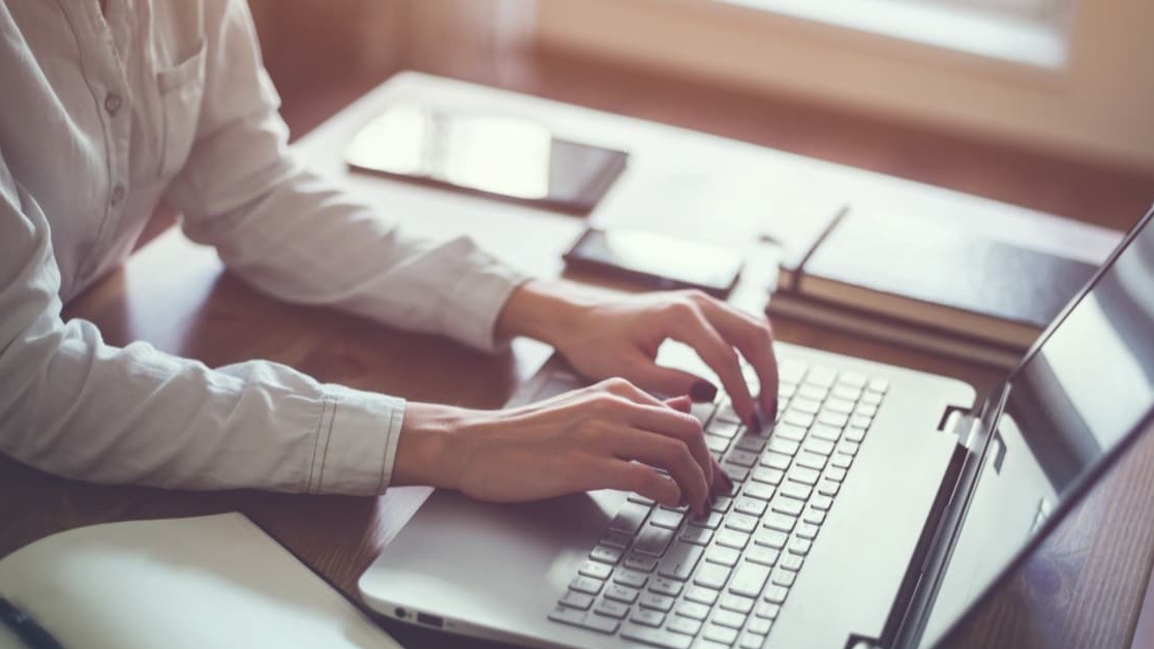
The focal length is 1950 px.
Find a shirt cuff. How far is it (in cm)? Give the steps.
Pixel: (356, 441)
Edges: (338, 492), (371, 393)
Apparent size = sqrt((371 - 338)**2 + (492 - 393)**2) = 104 px
Actual size ~ 6.8 cm
Distance = focal length * actual size / apparent size = 1950 * 6.8 / 104 = 127.5 cm
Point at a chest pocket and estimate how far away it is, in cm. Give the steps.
Pixel: (179, 110)
Edges: (166, 176), (200, 41)
Apparent size = sqrt((200 - 166)**2 + (176 - 41)**2) = 139 px
Actual size ~ 10.5 cm
Distance = focal length * actual size / apparent size = 1950 * 10.5 / 139 = 147.3 cm
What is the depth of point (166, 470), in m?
1.266
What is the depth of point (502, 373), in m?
1.440
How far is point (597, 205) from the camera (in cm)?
166.5
